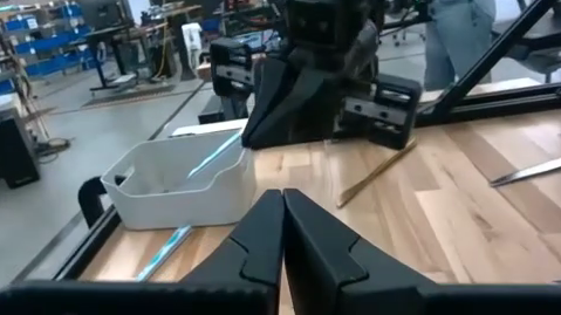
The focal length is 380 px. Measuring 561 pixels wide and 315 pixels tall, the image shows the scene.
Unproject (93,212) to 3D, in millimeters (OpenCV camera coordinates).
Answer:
(-305, 90, 597)

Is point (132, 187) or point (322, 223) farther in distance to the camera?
point (132, 187)

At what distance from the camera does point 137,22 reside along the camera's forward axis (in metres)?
5.113

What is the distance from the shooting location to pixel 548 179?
471mm

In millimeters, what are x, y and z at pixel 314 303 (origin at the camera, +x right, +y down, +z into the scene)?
(6, 28, 75)

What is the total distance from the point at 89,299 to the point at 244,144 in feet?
0.760

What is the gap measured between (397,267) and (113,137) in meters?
4.231

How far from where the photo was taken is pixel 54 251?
7.004 ft

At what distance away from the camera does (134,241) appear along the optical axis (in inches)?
19.45

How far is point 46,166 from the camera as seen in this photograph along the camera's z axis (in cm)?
346.2

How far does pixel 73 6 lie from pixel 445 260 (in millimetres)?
5817

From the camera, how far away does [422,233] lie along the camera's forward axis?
1.385ft

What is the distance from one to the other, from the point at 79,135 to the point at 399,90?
4588 mm

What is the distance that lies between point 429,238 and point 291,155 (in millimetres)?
298

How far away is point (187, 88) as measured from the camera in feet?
16.819

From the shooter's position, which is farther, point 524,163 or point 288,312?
point 524,163

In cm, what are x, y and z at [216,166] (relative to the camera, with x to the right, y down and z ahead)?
(-9.5, 1.4, 55.4)

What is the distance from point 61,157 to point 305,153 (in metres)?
3.716

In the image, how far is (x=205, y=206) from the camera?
1.577 feet

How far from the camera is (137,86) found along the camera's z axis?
5.677 meters

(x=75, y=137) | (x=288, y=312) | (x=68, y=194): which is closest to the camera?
(x=288, y=312)

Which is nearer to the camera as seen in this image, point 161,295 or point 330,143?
point 161,295

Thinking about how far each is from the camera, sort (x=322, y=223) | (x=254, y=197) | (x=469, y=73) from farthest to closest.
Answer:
(x=469, y=73) > (x=254, y=197) > (x=322, y=223)
